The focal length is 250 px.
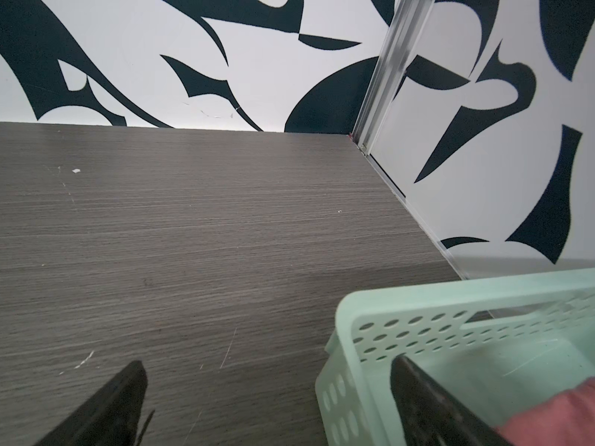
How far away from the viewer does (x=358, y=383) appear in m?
0.101

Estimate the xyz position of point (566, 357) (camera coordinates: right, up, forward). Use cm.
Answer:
(21.5, -10.1, 22.5)

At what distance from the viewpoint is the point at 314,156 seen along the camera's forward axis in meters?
0.388

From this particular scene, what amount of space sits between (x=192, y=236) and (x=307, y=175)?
7.04 inches

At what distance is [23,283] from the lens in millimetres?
170

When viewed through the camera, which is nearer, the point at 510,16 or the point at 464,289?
the point at 464,289

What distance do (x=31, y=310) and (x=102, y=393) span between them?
161 millimetres

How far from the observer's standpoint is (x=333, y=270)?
24.5 centimetres

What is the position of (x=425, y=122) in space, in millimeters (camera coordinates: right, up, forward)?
(184, 138, 388)

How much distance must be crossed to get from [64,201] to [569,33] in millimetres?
494

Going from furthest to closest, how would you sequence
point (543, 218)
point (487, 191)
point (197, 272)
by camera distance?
point (487, 191), point (543, 218), point (197, 272)

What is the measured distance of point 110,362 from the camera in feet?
0.493

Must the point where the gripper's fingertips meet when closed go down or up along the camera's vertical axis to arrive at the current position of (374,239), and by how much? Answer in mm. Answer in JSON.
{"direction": "up", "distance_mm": 34}

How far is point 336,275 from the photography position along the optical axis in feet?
0.791

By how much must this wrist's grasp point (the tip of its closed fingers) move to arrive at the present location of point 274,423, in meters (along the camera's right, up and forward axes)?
(-0.003, -0.064, 0.058)

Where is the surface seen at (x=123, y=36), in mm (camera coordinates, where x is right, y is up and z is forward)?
(-227, 228, 304)

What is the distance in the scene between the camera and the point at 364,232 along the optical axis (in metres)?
0.294

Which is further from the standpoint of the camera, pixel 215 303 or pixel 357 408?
pixel 215 303

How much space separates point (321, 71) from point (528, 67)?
0.814ft

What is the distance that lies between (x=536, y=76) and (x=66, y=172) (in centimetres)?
49.9

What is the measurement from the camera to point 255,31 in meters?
0.347

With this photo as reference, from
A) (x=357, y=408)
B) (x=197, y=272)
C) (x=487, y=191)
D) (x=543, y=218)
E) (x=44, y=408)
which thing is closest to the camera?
(x=357, y=408)

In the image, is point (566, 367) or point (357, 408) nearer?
point (357, 408)

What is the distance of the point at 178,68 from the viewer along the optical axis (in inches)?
13.58

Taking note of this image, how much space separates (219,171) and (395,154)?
0.978 feet

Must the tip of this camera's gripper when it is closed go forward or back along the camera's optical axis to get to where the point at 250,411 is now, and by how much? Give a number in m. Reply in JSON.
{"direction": "forward", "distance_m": 0.059}

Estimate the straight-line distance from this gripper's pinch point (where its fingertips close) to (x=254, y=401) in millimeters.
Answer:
85
